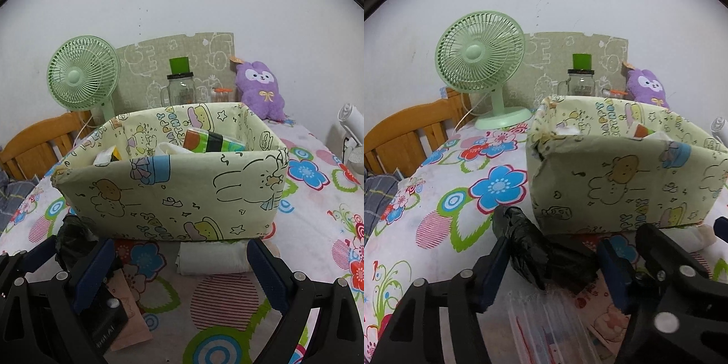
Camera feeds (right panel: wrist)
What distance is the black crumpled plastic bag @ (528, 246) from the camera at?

That's 9.6 cm.

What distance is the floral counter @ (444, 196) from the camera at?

That's 22.0 cm.

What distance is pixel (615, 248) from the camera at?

That's 14.1 cm.

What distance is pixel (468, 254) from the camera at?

That's 14.5 cm.

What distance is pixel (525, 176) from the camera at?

That's 24.0 cm.

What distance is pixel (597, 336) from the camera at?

That's 7.6 cm.

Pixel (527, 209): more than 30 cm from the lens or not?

No

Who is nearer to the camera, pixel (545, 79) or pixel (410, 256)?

I'd say pixel (410, 256).

